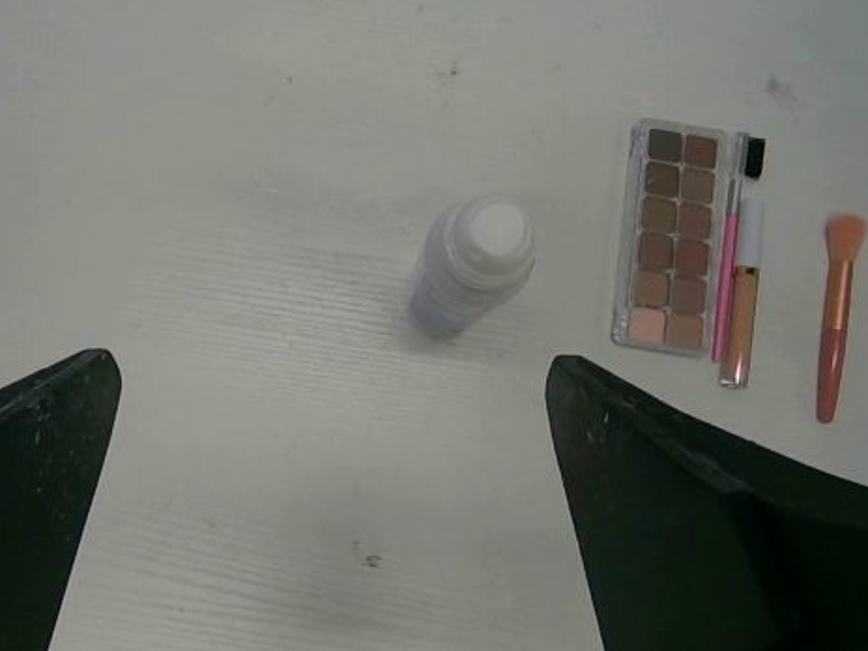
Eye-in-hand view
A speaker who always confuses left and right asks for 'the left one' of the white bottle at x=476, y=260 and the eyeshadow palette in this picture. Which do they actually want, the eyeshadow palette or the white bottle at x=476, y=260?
the eyeshadow palette
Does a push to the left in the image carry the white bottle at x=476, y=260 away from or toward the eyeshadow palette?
away from
